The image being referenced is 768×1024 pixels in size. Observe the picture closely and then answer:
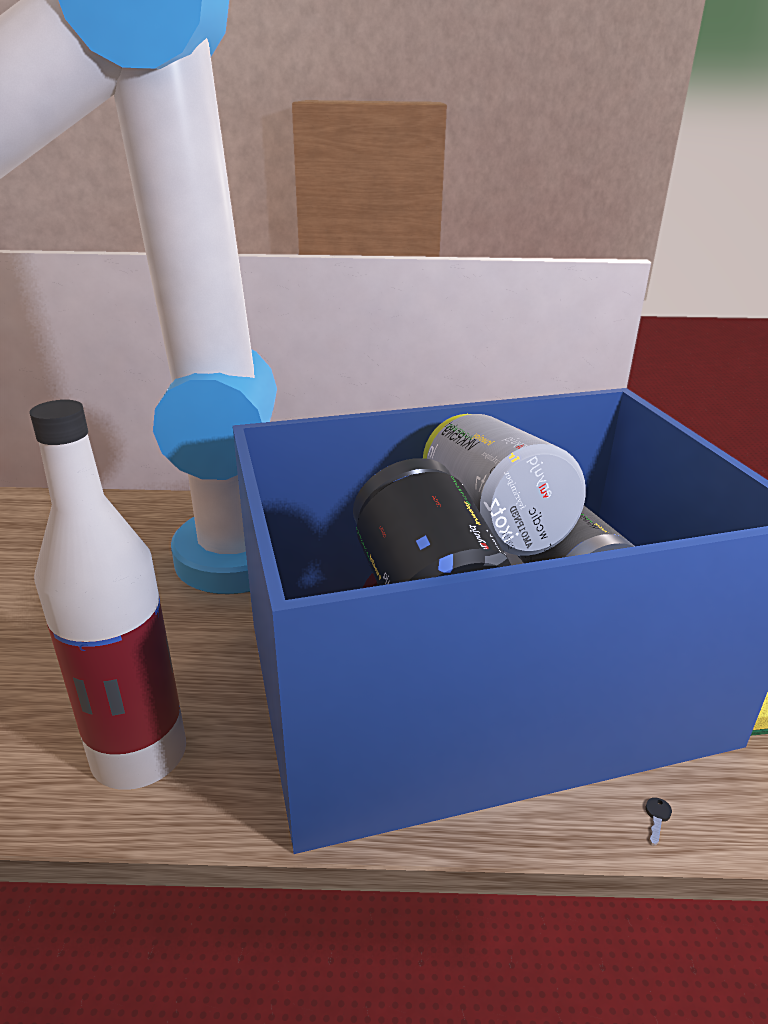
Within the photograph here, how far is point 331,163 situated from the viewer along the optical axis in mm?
2612

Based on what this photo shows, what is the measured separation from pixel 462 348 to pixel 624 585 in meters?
0.79

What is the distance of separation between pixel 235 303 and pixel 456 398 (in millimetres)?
625

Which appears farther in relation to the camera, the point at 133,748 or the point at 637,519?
the point at 637,519

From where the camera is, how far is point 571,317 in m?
1.15

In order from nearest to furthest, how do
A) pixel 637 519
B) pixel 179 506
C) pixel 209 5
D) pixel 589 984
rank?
1. pixel 209 5
2. pixel 637 519
3. pixel 179 506
4. pixel 589 984

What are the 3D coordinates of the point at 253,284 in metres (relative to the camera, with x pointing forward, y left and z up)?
(1.130, 0.207, 0.361)

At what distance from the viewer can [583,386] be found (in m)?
1.21

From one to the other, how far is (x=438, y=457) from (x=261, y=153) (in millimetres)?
3199

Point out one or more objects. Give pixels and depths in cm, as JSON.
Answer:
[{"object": "bottle", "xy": [104, 614], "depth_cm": 46.8}]

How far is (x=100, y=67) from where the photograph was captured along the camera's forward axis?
53.7 cm

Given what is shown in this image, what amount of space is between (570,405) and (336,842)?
1.425 feet

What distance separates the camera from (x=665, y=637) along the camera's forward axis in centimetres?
49.6

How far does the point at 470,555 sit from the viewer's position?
42.7 cm

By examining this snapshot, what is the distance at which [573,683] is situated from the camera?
19.47 inches

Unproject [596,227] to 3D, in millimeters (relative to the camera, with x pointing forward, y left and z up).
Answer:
(4816, -1437, 1924)

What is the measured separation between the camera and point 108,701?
19.87 inches

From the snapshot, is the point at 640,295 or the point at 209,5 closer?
the point at 209,5
